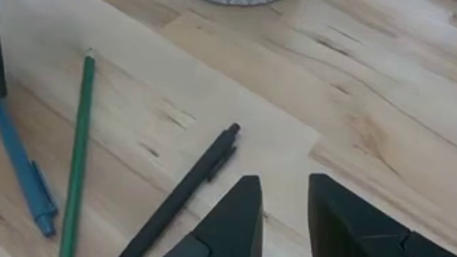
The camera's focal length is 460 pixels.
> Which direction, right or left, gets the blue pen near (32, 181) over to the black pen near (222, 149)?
right
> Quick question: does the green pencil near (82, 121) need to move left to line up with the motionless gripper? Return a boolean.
false
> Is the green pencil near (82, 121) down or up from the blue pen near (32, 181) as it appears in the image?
up
